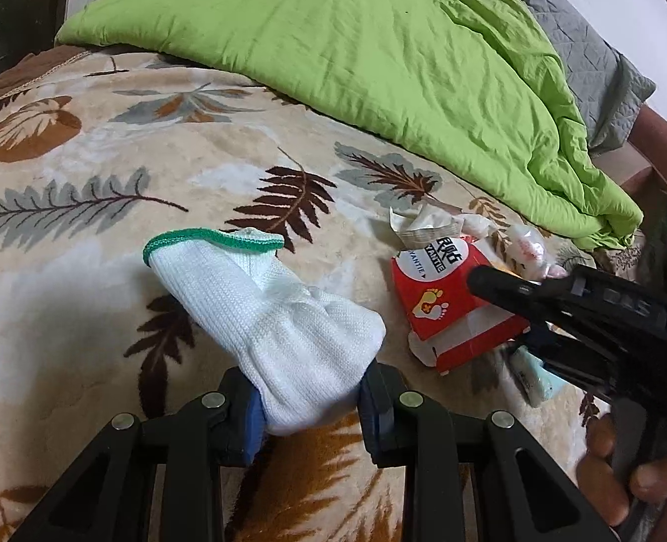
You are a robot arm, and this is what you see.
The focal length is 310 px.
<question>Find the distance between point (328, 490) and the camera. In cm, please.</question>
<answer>Its depth is about 11.4cm.</answer>
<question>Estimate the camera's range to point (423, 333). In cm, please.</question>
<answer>Close to 18.9cm.</answer>
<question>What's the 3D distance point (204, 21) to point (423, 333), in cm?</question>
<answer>46.5cm or so.</answer>
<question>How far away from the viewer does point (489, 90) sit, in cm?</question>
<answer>I'd estimate 45.1cm.</answer>
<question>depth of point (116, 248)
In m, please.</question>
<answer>Close to 0.142m.</answer>
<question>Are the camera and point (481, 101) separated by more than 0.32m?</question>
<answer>yes</answer>
